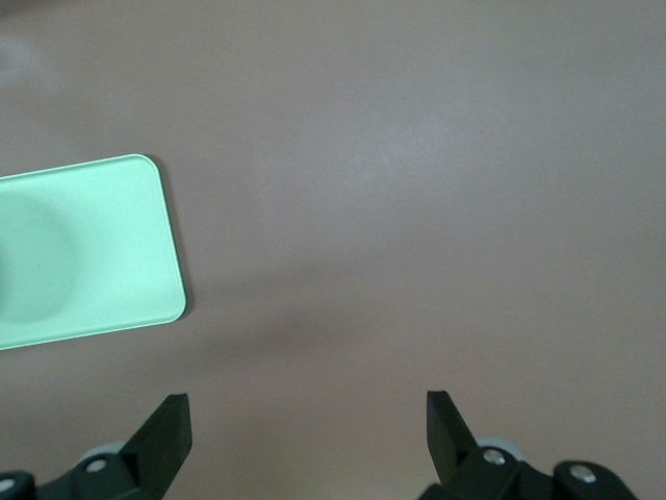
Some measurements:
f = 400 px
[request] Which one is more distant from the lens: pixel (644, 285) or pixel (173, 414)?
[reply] Pixel (644, 285)
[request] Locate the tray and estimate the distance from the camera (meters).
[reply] (83, 251), 0.629 metres
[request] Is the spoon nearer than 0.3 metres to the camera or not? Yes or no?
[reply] Not found
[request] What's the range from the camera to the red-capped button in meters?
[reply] Not in view
